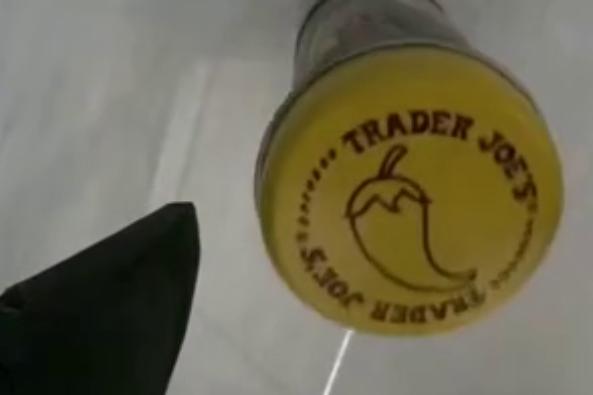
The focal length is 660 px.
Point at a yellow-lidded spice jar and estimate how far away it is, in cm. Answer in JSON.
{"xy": [408, 214], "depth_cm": 9.7}
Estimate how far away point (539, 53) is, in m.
0.209
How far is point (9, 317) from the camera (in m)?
0.067
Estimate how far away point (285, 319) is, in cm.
23.7
